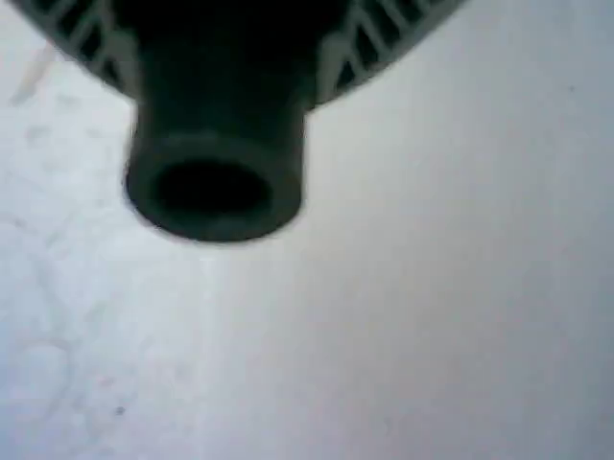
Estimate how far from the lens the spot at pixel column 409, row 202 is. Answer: I'd estimate 0.242 metres.
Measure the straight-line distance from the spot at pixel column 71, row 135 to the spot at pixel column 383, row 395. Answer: 0.233 metres or so.
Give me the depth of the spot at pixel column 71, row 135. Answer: 0.256 metres, roughly.
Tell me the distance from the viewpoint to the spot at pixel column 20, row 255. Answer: Its depth is about 0.254 metres.
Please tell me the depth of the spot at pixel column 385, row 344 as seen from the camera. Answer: Looks like 0.238 metres.
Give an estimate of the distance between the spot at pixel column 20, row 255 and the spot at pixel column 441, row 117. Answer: My estimate is 0.256 metres.
